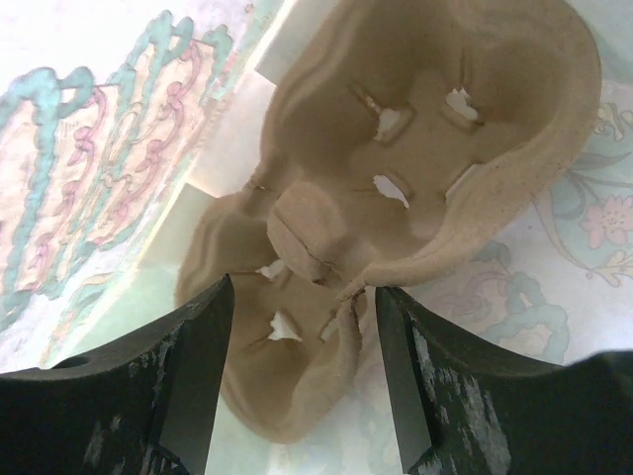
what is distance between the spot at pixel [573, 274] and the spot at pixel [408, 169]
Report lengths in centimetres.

7.6

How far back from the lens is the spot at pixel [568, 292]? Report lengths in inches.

5.8

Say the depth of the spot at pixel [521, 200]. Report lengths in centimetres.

11.8

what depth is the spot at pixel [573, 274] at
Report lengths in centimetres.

14.8

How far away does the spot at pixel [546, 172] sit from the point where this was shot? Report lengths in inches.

4.5

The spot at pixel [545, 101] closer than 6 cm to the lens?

No.

